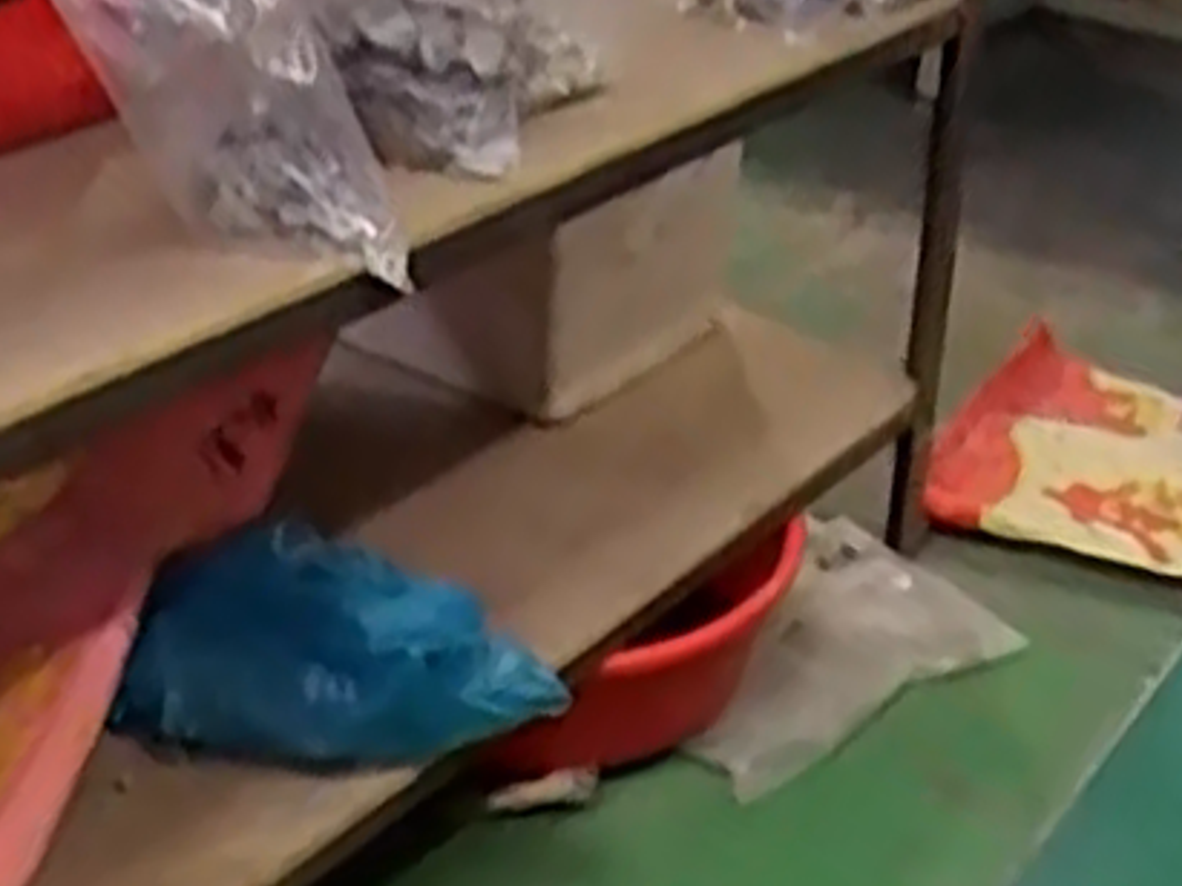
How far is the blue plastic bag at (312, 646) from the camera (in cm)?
121.0
